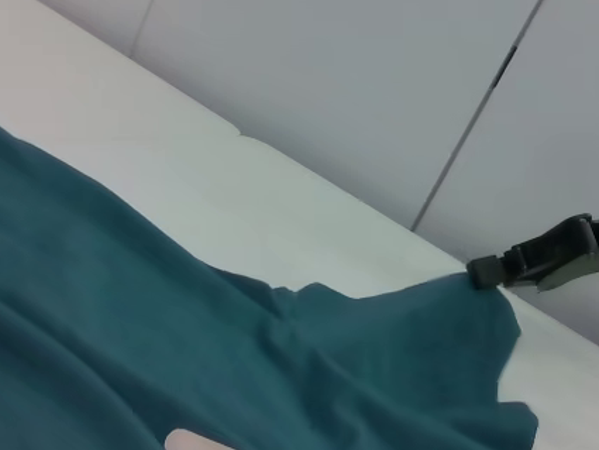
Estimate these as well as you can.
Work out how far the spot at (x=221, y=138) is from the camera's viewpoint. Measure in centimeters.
83.0
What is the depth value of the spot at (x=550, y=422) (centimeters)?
56.9
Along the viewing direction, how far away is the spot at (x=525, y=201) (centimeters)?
82.1
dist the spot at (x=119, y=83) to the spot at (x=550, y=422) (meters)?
0.510
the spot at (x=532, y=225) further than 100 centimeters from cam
No
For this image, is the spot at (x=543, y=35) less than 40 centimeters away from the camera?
No
